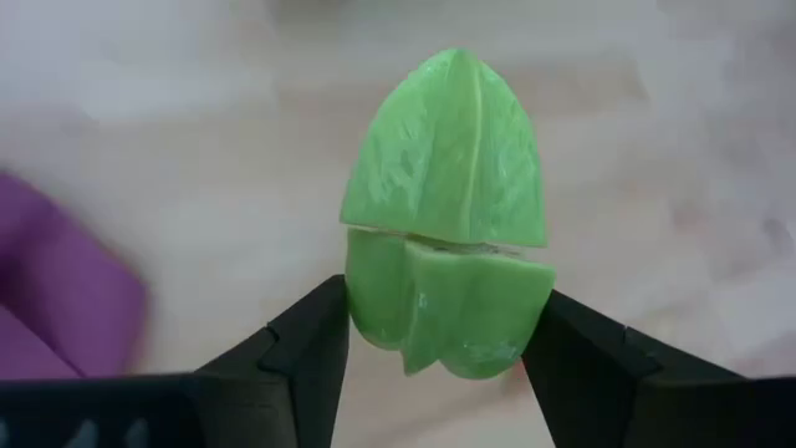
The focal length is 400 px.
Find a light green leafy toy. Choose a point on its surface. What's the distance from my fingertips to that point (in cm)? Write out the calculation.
Where the fingertips would meet: pixel (438, 298), depth ≈ 11.0 cm
Light green leafy toy: pixel (443, 199), depth ≈ 8.6 cm
Ahead = object depth − fingertip depth = 8.6 − 11.0 = -2.4 cm
Right of the fingertips ≈ -0.1 cm
Down from the fingertips ≈ -2.5 cm
Straight-line distance = √(ahead² + right² + down²) = √((-2.4)² + (-0.1)² + (-2.5)²) = 3.5 cm
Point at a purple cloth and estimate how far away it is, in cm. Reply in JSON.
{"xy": [70, 291], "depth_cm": 16.3}
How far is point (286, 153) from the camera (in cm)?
21.7
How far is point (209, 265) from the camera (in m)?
0.195
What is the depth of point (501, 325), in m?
0.086
